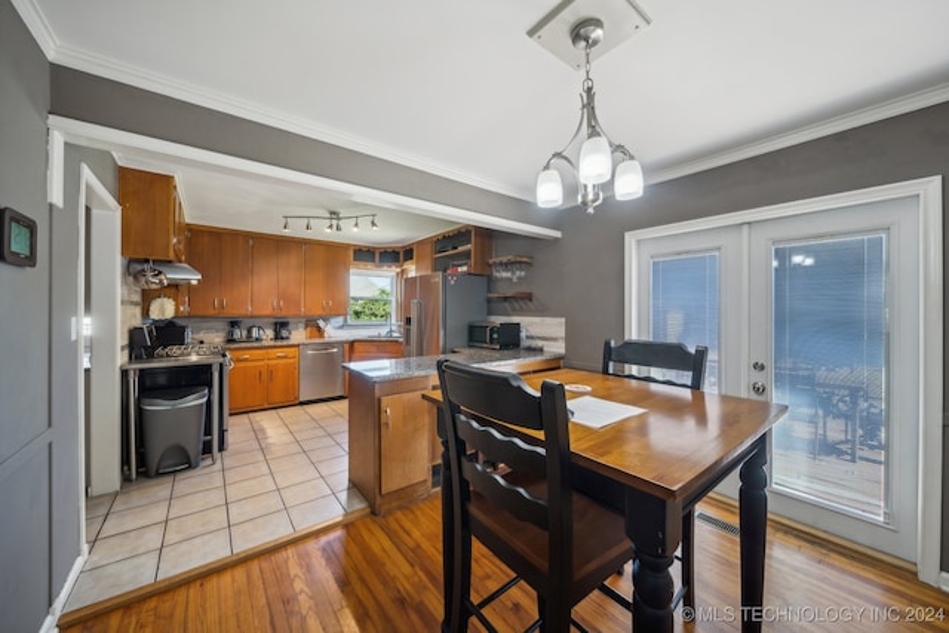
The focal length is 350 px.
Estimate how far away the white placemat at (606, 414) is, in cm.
129.1
